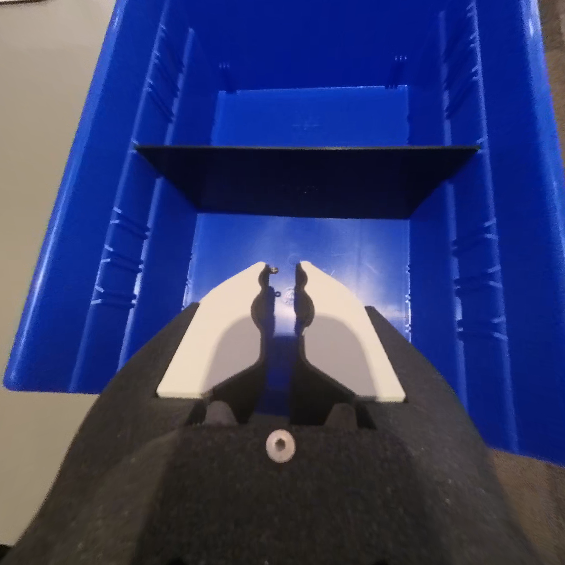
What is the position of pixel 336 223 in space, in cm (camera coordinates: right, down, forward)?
(4.6, -5.0, 20.2)

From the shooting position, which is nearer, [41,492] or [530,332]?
[530,332]

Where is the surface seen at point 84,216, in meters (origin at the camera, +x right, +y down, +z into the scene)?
(-0.102, -0.034, 0.121)

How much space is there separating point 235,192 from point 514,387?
0.633 feet

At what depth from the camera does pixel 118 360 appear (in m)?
0.142

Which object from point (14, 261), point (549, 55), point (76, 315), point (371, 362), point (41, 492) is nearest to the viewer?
point (371, 362)

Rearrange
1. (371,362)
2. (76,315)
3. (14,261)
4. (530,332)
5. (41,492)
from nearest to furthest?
(371,362) → (530,332) → (76,315) → (41,492) → (14,261)

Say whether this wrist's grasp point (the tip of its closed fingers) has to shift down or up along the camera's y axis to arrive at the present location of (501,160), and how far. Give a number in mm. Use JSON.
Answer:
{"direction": "up", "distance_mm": 48}

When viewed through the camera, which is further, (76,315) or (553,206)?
(76,315)

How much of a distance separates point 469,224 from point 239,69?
0.239 metres

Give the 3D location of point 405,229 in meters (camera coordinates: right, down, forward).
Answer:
(0.100, -0.043, 0.194)

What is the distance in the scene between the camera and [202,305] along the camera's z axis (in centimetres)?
9.3

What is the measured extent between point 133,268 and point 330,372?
0.140 meters

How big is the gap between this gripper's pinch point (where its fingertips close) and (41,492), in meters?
0.257

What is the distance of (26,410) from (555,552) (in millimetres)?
1231

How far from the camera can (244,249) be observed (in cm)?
20.6

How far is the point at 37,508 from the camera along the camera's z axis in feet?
0.596

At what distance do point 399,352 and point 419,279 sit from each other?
0.117 meters

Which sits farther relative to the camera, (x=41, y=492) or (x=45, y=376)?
(x=41, y=492)

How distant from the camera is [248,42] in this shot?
0.202 meters

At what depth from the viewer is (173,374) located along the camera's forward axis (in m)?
0.067

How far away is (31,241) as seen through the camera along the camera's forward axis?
0.232 m

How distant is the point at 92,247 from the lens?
0.126 meters

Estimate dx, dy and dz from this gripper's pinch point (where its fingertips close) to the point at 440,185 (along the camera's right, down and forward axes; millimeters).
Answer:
(102, -54, 10)

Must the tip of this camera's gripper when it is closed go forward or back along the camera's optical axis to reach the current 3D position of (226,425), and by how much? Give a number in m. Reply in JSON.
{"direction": "back", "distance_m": 0.089}

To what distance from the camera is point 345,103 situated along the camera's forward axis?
0.739 feet

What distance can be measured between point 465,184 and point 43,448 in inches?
13.96
